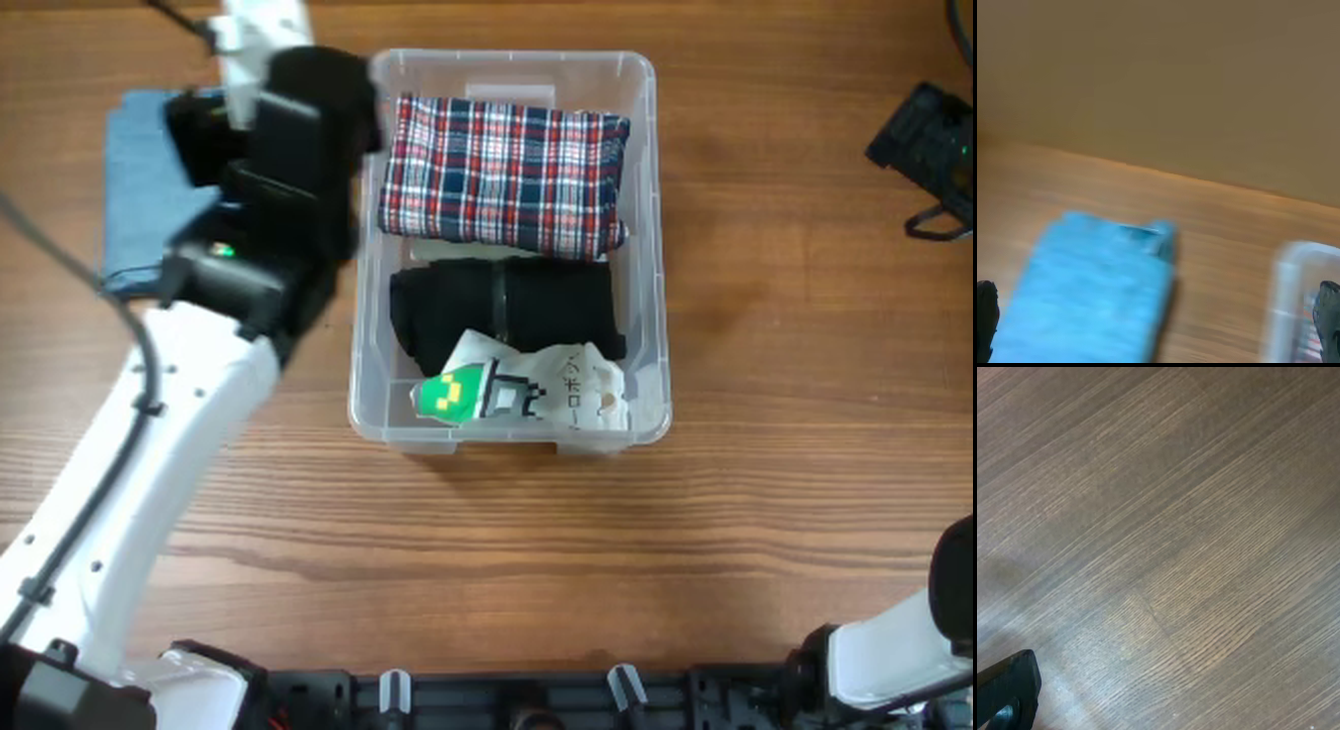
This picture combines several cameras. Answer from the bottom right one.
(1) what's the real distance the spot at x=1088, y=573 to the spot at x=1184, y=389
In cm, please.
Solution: Approx. 20.3cm.
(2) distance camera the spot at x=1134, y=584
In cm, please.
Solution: Approx. 31.3cm.
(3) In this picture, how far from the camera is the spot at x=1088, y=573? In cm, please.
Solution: Approx. 32.2cm.
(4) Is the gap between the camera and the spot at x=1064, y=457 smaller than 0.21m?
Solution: No.
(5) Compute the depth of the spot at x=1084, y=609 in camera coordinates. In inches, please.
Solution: Approx. 12.6in.
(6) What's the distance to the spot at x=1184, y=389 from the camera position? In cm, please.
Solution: Approx. 32.3cm.
